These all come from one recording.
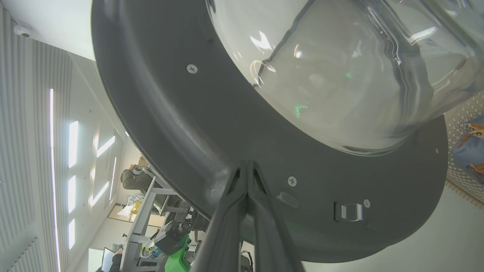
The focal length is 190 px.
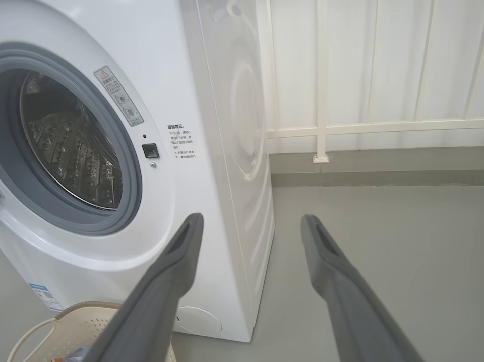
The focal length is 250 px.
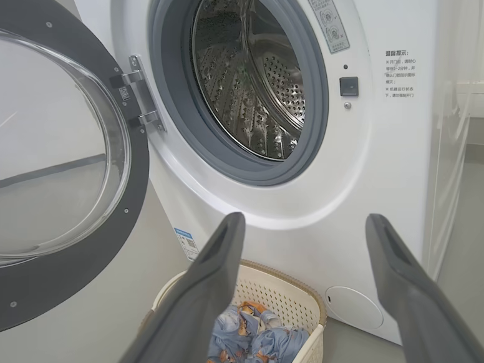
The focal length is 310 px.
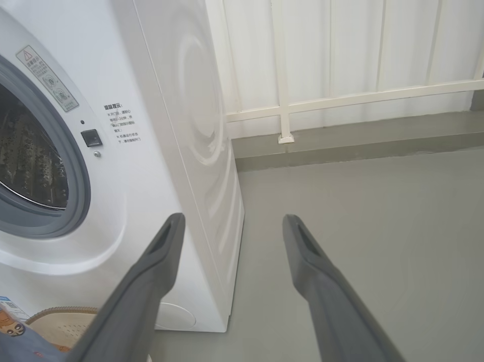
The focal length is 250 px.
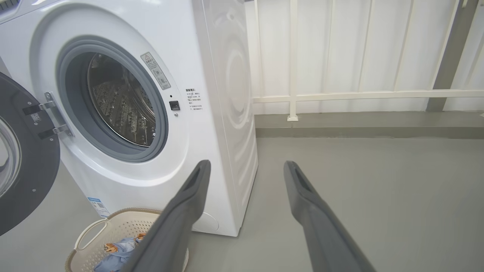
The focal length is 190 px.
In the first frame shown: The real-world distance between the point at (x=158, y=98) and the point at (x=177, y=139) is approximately 3.2 centimeters.
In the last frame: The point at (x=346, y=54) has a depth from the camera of 106.9 centimeters.
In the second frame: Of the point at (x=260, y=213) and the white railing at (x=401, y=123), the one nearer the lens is the point at (x=260, y=213).
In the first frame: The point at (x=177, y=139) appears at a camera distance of 13.0 centimeters.
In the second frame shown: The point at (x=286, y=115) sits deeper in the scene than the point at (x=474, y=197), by 34.3 centimeters.
